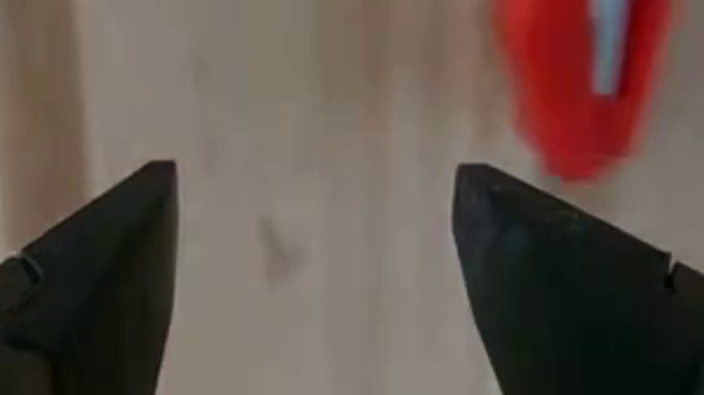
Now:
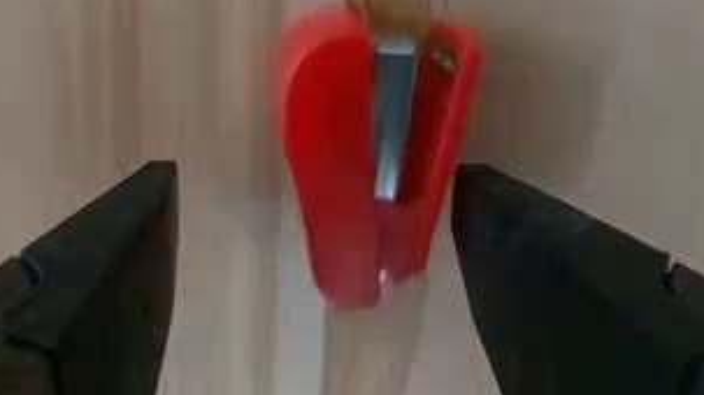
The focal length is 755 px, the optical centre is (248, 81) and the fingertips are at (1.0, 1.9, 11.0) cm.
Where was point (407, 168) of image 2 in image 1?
[622, 70]
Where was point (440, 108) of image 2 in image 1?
[645, 14]
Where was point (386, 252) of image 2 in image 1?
[605, 136]
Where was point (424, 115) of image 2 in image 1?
[630, 21]
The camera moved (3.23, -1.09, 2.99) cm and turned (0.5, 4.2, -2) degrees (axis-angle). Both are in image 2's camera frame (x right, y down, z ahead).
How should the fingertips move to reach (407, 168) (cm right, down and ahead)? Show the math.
Same point in image 1: (622, 70)
Lens distortion: small
Corrected for the turn = (622, 70) rotated by (-0.5, -4.2, 2) degrees = (555, 89)
Disparity in x = 555 - 407 = 148 px
Pixels from centre = 555 - 248 = 307 px
Depth = (focal length × move right - pixels from centre × move ahead) / disparity = (755 × 3.23 - 307 × 2.99) / 148 = (2438.65 - 917.93) / 148 = 1520.72 / 148 = 10.3 cm
Right of the camera = (x - centre x) × depth / focal length = (407 - 248) × 10.3 / 755 = 2.2 cm
Down from the camera = (y - centre y) × depth / focal length = (168 - 81) × 10.3 / 755 = 1.2 cm
From the fingertips = (right, down, depth) - fingertips = (2.2, 1.2, 10.3) - (1.0, 1.9, 11.0) = (1.2, -0.7, -0.7) cm
Between the fingers? yes
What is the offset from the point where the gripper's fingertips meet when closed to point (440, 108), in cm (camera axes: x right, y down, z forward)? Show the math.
Same point in image 1: (645, 14)
Lens distortion: small
Corrected for the turn = (645, 14) rotated by (-0.5, -4.2, 2) degrees = (579, 35)
Disparity in x = 579 - 440 = 139 px
Pixels from centre = 579 - 248 = 331 px
Depth = (focal length × move right - pixels from centre × move ahead) / disparity = (755 × 3.23 - 331 × 2.99) / 139 = (2438.65 - 989.69) / 139 = 1448.96 / 139 = 10.4 cm
Right of the camera = (x - centre x) × depth / focal length = (440 - 248) × 10.4 / 755 = 2.6 cm
Down from the camera = (y - centre y) × depth / focal length = (108 - 81) × 10.4 / 755 = 0.4 cm
From the fingertips = (right, down, depth) - fingertips = (2.6, 0.4, 10.4) - (1.0, 1.9, 11.0) = (1.6, -1.5, -0.6) cm
Between the fingers? maybe
